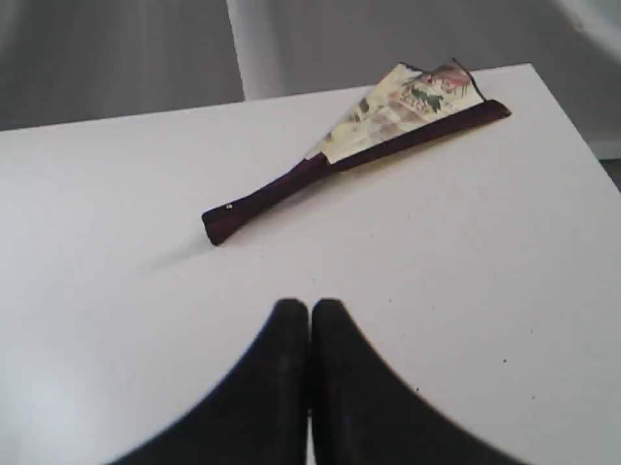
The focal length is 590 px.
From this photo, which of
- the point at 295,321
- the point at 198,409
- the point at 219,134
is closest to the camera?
the point at 198,409

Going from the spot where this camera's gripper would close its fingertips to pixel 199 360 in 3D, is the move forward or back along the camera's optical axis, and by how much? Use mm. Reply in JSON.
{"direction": "forward", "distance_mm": 294}

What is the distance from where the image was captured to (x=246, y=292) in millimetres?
453

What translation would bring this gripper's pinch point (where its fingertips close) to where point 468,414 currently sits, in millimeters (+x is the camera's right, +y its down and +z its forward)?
(96, 88, 241)

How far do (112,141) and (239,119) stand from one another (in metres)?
0.142

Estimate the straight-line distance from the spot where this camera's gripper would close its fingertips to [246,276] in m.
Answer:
0.345

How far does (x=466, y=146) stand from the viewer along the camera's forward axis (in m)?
0.556

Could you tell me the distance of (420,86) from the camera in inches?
23.79

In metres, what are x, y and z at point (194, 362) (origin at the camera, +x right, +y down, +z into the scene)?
(-0.082, 0.091, 0.416)

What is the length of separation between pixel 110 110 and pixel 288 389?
1.527 m

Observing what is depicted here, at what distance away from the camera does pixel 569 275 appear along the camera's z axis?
0.430m

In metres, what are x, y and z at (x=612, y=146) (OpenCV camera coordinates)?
(0.848, -0.242, 1.650)

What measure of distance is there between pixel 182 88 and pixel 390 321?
117.4 centimetres

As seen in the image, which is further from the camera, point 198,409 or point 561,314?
point 561,314

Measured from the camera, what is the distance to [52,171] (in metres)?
0.617

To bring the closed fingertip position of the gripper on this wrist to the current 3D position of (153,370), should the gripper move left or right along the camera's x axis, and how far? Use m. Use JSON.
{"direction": "left", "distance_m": 0.109}

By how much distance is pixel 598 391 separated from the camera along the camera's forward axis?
363 mm

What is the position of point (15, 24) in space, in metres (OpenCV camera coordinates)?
(-0.678, -0.479, 1.319)

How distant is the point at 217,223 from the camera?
49.1 cm

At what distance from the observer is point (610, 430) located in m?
0.345

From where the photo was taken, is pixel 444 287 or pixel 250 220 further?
pixel 250 220

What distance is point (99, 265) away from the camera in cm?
49.7

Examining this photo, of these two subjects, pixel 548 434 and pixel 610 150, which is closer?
pixel 548 434

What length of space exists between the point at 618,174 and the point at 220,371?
4.945 feet

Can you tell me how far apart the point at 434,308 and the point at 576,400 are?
0.105 m

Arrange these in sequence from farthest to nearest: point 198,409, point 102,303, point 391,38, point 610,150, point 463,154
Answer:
point 610,150 > point 391,38 > point 463,154 > point 102,303 > point 198,409
